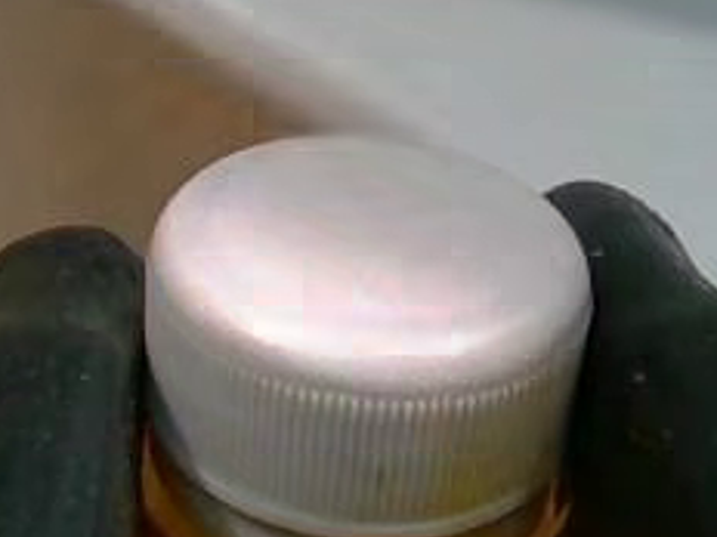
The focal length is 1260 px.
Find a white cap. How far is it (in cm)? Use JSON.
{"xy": [363, 316], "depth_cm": 7.1}
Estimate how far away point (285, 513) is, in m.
0.07
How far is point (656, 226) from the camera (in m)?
0.09
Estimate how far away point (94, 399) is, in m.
0.07
